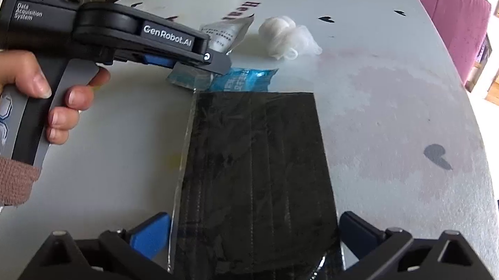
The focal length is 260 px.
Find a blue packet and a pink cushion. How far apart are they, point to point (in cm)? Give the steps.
Blue packet: at (239, 79), depth: about 22.0 cm
Pink cushion: at (459, 14), depth: about 102.5 cm
Offset across the image: about 141.3 cm
Depth offset = 102.5 - 22.0 = 80.5 cm
Total distance = sqrt(offset across the image^2 + depth offset^2) = sqrt(141.3^2 + 80.5^2) = 162.6 cm
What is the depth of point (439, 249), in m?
0.07
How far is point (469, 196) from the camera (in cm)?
15.9
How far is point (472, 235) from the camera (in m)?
0.14
